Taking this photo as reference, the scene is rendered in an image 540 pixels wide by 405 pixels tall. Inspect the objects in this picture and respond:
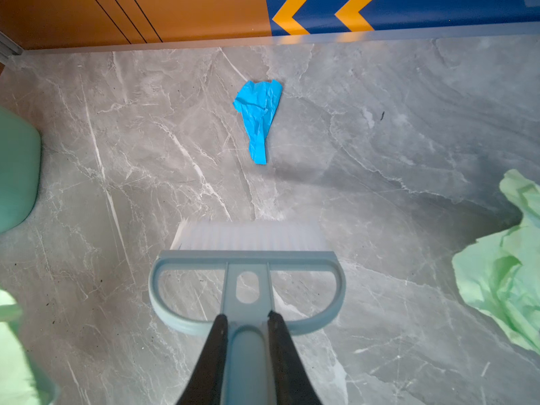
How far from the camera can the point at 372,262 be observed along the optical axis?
0.726 feet

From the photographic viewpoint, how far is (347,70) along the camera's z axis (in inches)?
10.85

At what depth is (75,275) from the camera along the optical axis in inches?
10.80

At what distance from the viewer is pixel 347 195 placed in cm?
24.0

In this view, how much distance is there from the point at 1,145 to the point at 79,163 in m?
0.09

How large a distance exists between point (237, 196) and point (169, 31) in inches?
12.15

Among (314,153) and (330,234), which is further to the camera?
(314,153)

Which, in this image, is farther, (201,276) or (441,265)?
(201,276)

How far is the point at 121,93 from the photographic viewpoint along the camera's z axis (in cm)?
33.9

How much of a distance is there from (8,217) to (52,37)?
0.37m

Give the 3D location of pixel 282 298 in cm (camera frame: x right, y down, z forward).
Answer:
(1.1, 8.7, 22.6)

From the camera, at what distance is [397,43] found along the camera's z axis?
27.2cm

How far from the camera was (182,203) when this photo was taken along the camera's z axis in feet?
0.89

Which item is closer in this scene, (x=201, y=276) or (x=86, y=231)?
(x=201, y=276)

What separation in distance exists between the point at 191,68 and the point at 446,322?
1.308 ft

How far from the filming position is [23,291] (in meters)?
0.28

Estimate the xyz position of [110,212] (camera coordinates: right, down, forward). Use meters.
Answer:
(-0.216, 0.013, 0.288)

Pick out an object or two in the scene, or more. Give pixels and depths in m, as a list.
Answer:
- brush [248, 261]: 0.115 m
